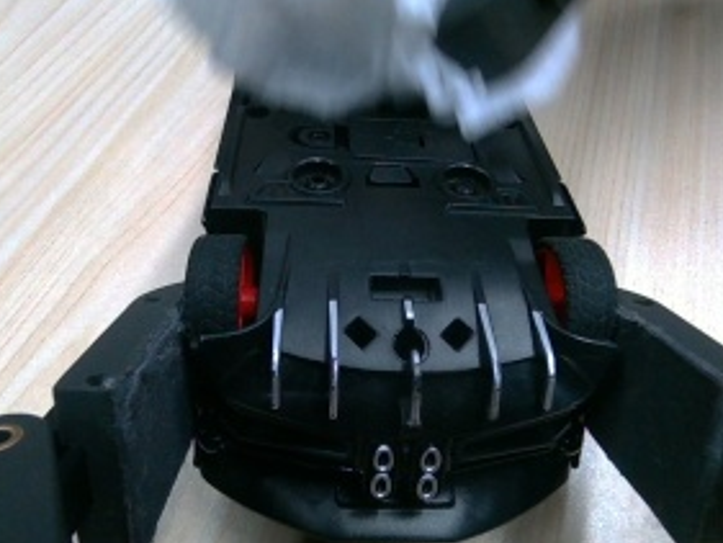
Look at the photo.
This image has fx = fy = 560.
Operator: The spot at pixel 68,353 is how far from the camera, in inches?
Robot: It's about 5.0 inches away.
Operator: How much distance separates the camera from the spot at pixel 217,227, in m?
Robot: Around 0.088 meters.
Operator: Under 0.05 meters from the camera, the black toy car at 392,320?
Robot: no
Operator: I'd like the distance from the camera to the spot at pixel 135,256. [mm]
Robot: Around 143 millimeters.
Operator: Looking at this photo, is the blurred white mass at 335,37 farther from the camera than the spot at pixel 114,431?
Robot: yes
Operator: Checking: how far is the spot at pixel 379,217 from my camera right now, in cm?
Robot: Looks like 8.7 centimeters.
